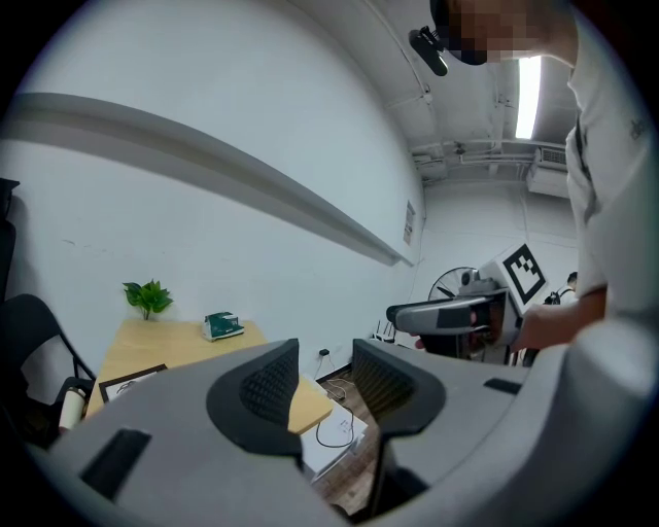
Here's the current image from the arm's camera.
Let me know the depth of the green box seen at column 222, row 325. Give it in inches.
It's about 21.5 inches away.
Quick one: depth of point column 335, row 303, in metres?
It's about 1.295 metres away.
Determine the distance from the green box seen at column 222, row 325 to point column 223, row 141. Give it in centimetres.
Looks like 73.4 centimetres.
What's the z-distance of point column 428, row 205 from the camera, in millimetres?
Close to 2635 millimetres.
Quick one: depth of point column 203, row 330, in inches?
Point column 203, row 330 sits about 19.4 inches away.
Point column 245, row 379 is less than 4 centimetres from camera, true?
no
